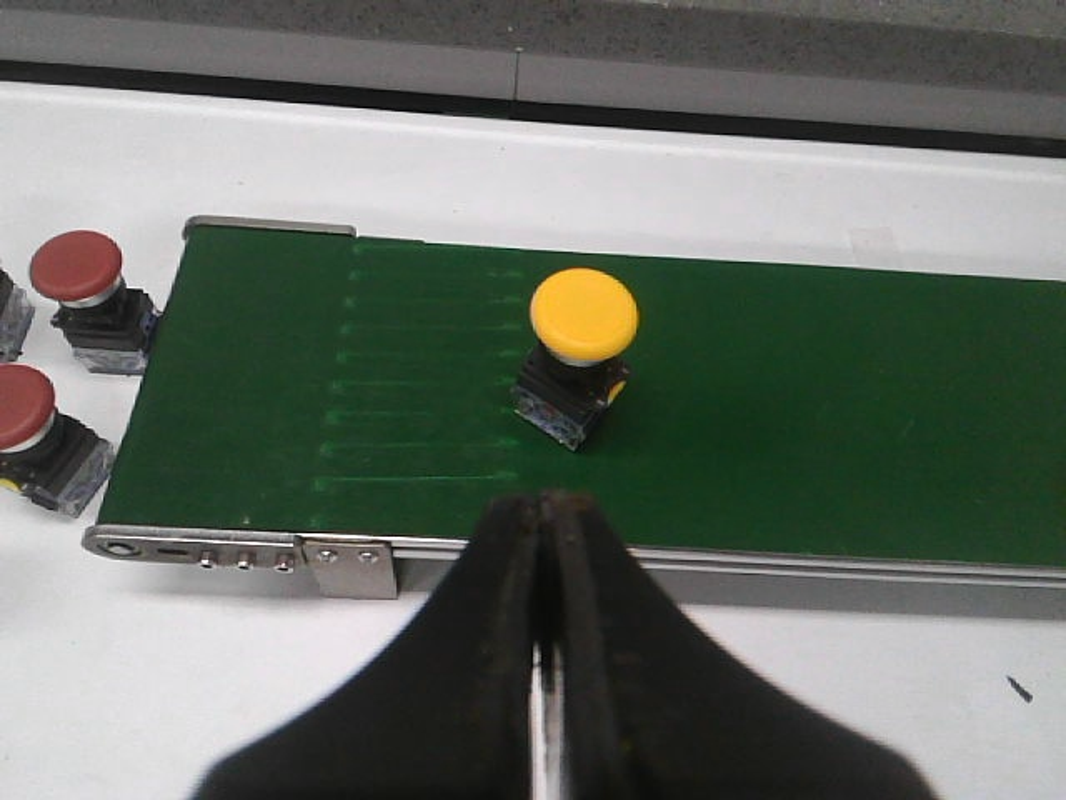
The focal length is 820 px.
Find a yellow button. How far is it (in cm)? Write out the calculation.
Position in the image: (583, 312)
Edges: (535, 331), (633, 298)
Size in pixels = √((633 − 535)² + (331 − 298)²) = 103 px
Physical size ≈ 3.7 cm
Depth = focal length × physical size ÷ size in pixels = 820 × 3.7 ÷ 103 = 29.5 cm
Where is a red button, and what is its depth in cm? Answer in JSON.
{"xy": [75, 265], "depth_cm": 35.9}
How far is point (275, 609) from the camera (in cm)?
36.5
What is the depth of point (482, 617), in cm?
7.8
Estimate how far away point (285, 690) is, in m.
0.348
